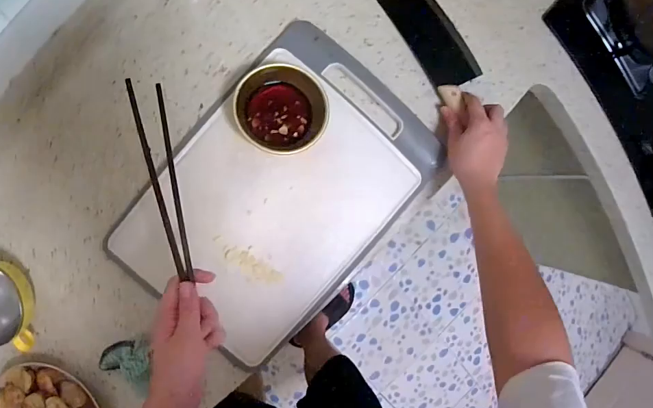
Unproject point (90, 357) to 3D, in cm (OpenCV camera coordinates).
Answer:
(-33.9, 21.9, 51.5)

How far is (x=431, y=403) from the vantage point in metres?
1.47

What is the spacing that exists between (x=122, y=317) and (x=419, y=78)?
0.55m

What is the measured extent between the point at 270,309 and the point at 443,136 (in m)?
0.35

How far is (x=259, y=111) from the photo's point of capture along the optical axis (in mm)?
547

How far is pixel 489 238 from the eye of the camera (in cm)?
48.0

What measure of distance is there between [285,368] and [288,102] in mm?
1082

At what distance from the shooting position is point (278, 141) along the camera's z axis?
55.0cm

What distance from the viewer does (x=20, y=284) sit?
0.45 m

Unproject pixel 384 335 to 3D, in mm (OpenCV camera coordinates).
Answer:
(214, 447, 1428)

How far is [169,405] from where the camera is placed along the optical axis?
365 mm

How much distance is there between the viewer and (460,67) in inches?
23.85

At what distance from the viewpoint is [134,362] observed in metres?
0.49

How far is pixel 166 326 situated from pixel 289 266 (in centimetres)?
20.9

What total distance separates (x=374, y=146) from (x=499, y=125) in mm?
181

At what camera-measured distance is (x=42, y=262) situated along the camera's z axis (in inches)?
19.85

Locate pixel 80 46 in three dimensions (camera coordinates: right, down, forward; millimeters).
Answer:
(-332, -243, 505)

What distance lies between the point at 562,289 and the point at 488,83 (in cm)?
121.9
